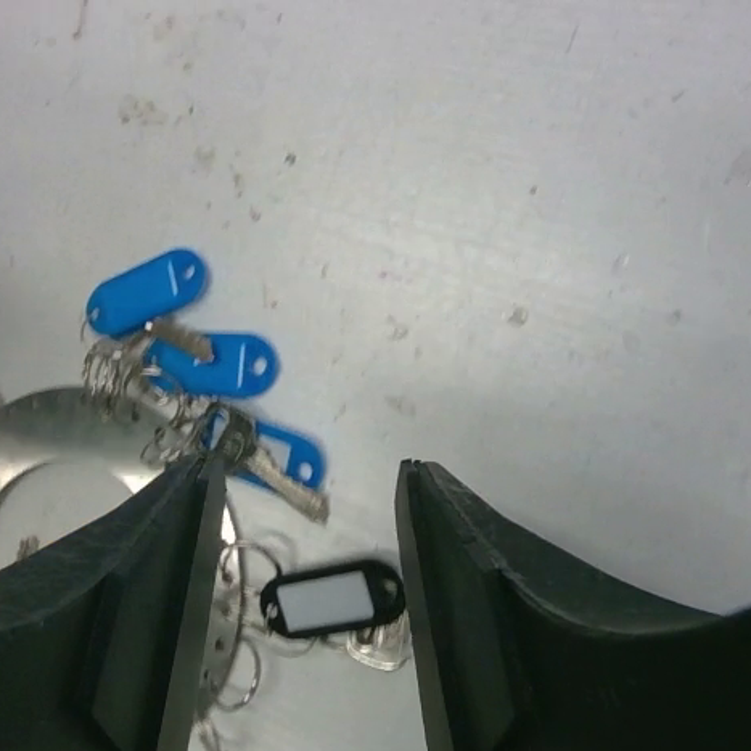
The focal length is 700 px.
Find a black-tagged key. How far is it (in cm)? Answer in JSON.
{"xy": [333, 599], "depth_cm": 21.8}
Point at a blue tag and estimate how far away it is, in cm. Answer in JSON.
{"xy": [153, 288], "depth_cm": 24.7}
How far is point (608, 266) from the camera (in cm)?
20.4
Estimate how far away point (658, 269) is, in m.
0.200
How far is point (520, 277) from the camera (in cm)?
21.2
